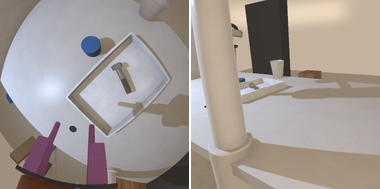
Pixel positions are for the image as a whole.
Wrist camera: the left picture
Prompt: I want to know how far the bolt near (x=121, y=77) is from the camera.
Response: Depth: 19.7 centimetres.

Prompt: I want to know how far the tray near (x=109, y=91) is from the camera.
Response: Depth: 22.7 centimetres.

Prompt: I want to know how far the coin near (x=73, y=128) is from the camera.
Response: Depth: 26.4 centimetres.

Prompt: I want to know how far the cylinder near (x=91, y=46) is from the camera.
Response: Depth: 17.6 centimetres.

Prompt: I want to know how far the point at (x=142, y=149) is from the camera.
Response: Depth: 25.2 centimetres.

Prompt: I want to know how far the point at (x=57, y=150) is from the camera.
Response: Depth: 144.1 centimetres.

